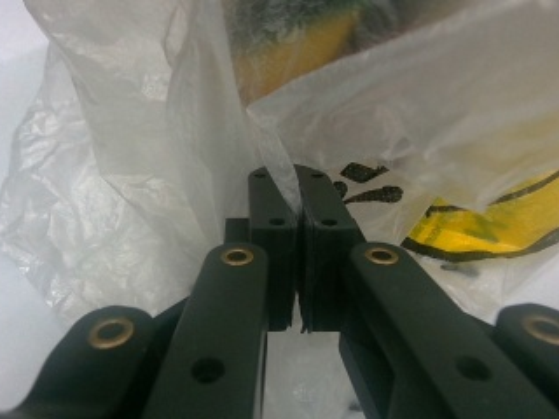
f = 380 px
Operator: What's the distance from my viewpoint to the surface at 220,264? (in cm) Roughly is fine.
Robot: 7 cm
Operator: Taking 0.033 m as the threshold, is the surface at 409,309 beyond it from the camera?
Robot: yes
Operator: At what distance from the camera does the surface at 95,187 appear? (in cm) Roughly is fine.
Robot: 16 cm
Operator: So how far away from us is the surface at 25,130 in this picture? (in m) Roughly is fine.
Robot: 0.18 m
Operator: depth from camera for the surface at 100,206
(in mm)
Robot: 152 mm
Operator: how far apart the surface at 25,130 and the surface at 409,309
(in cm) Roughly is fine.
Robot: 19 cm
